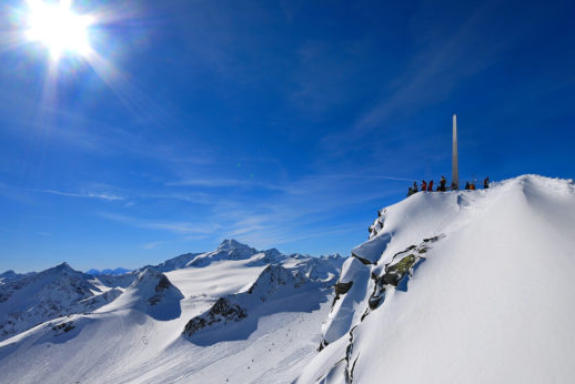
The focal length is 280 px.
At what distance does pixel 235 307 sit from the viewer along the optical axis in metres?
56.9

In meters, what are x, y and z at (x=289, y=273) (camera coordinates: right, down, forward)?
(0.92, 21.77, 71.32)

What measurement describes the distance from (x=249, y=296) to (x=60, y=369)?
32.1 m

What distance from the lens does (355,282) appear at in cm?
2217

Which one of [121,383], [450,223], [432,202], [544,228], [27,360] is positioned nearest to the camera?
[544,228]

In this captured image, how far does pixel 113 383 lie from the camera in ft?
129

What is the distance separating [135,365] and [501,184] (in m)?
55.4

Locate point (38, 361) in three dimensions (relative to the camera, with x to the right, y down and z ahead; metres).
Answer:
(-40.24, 28.12, 46.89)

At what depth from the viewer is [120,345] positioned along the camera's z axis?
169 ft

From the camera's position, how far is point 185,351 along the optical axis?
1789 inches

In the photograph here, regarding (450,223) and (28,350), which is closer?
(450,223)

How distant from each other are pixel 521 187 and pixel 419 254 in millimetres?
7290

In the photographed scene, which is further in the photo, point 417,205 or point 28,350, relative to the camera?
point 28,350

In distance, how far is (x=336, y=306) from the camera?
2202 cm

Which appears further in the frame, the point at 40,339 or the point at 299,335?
the point at 40,339

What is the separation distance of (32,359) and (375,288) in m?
60.5

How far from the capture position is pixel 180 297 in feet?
239

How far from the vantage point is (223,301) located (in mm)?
56820

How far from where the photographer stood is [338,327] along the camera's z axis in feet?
65.0

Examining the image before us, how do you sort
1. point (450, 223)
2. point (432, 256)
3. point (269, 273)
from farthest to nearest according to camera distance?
1. point (269, 273)
2. point (450, 223)
3. point (432, 256)

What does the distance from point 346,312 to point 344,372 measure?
8.71 meters

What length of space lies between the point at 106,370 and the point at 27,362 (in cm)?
1354

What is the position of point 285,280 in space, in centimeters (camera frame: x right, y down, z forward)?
(6, 2261, 6862)
